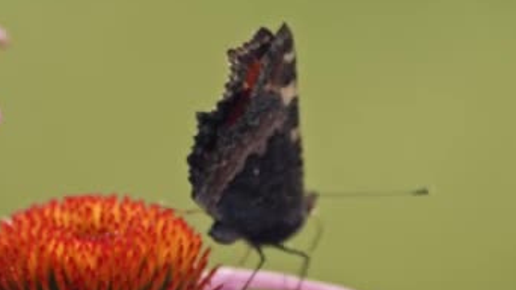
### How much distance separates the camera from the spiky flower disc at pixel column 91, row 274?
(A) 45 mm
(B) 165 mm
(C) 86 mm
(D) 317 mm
(D) 317 mm

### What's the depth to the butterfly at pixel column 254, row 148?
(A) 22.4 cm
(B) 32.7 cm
(B) 32.7 cm

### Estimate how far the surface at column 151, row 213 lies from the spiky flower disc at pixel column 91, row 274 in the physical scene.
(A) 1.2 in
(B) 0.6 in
(B) 0.6 in

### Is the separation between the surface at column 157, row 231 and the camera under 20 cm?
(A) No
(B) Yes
(A) No

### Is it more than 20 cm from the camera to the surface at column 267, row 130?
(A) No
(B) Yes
(B) Yes

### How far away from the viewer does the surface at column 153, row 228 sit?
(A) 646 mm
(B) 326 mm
(B) 326 mm

